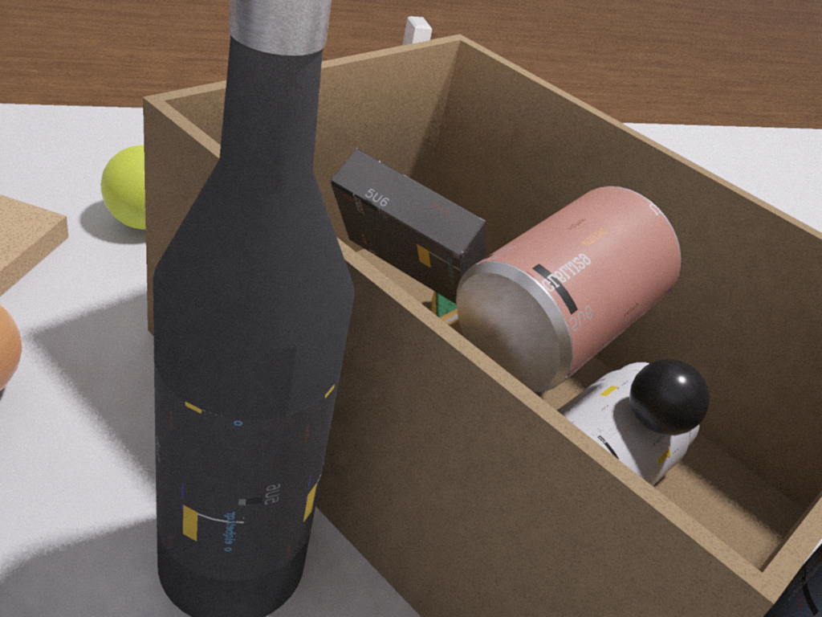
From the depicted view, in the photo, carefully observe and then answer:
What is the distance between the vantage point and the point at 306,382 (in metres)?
0.305

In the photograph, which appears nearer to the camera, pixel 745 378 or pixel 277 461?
pixel 277 461

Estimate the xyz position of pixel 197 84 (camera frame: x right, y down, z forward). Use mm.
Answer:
(-576, -604, 2189)

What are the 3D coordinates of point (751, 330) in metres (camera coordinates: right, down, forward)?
(0.214, 0.014, 0.510)

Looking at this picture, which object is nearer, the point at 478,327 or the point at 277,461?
the point at 277,461

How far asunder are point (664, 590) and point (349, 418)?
171 mm

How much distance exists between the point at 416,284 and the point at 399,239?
0.169 meters

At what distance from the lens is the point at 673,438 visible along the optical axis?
0.476 metres

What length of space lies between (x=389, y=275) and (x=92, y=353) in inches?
8.98

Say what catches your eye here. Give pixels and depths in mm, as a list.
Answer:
- ball (669, 397): 432 mm
- box (408, 223): 443 mm

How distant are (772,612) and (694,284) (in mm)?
217

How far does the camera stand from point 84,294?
56.0cm

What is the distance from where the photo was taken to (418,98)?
23.53 inches

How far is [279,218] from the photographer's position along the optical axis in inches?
10.71

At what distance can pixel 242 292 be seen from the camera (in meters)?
0.277

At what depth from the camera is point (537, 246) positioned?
403 millimetres

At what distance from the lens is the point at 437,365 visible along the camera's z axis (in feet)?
1.118

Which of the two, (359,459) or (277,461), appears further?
(359,459)
